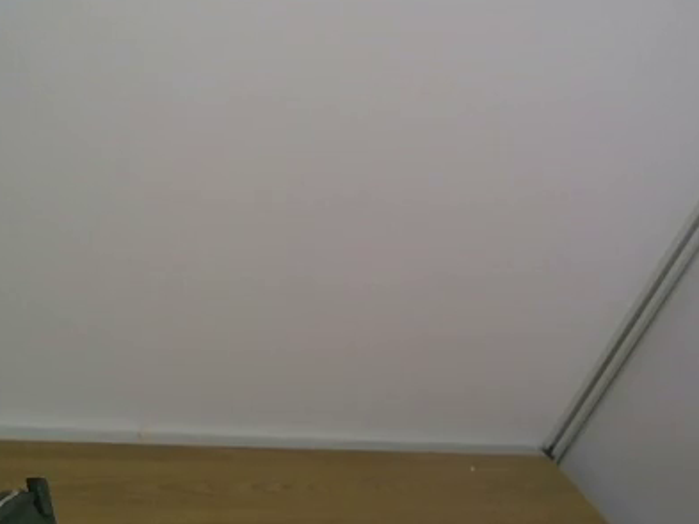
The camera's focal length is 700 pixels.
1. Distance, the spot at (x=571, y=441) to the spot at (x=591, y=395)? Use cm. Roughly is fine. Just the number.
8
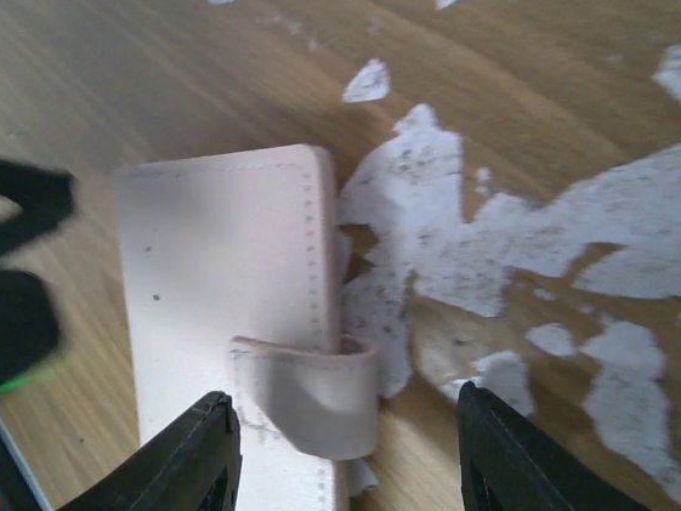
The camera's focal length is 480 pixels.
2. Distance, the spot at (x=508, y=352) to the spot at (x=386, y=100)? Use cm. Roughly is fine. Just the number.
6
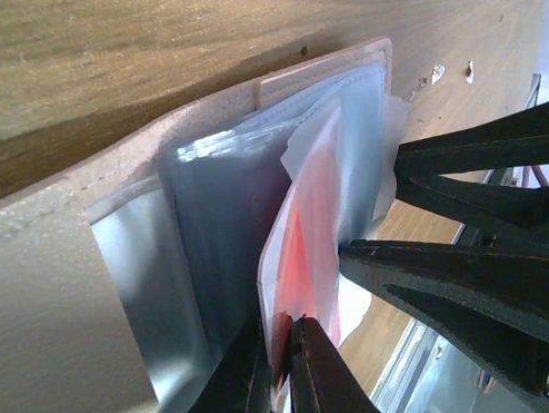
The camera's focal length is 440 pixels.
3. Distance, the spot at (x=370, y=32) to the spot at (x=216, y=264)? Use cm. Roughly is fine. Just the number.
9
